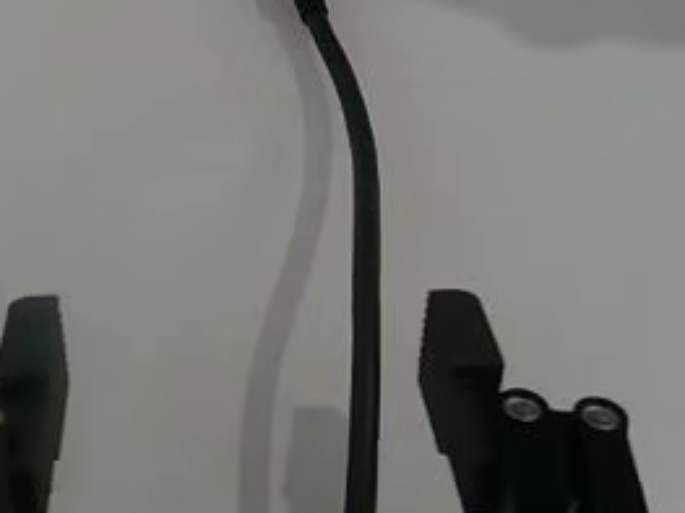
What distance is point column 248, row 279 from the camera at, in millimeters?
228 mm
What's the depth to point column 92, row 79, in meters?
0.256 m
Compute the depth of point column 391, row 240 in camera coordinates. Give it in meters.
0.233 m
